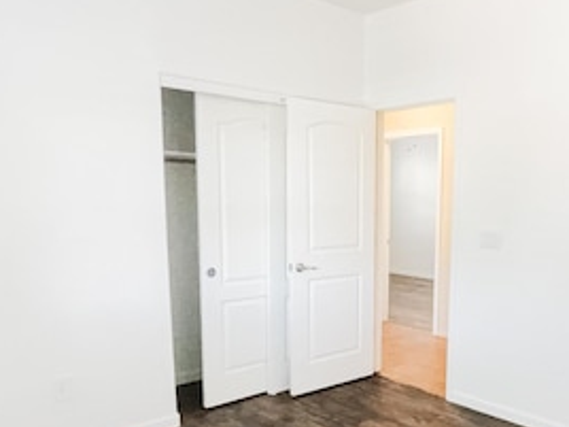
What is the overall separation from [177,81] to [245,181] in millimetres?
799

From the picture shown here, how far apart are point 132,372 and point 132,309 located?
1.30 ft

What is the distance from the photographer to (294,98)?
4.03 meters

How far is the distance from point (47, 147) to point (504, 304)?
287 centimetres

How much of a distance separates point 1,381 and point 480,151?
314 cm

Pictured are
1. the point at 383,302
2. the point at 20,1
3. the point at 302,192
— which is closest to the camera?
the point at 20,1

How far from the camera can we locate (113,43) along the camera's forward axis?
11.2ft

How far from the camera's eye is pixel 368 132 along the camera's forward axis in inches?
172

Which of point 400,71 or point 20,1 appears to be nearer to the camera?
point 20,1

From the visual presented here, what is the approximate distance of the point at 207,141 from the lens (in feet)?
12.7

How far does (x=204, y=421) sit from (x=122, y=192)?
1570 mm

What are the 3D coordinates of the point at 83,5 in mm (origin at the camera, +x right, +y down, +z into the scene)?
(-1026, -1090, 3340)

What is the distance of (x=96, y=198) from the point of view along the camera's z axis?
3.34 meters

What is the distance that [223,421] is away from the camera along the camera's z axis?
11.8 ft

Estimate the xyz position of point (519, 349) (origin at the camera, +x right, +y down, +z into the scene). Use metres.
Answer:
(1.57, 0.91, 3.29)

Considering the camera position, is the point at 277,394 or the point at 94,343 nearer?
the point at 94,343

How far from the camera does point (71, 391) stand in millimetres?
3235

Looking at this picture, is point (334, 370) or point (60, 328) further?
point (334, 370)

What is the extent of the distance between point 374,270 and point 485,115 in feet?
5.02

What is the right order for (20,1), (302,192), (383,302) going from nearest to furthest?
1. (20,1)
2. (302,192)
3. (383,302)

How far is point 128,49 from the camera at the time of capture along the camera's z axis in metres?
3.46

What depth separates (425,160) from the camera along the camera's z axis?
8843 millimetres

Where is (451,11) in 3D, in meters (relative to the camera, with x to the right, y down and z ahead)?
(1.20, -1.38, 3.80)
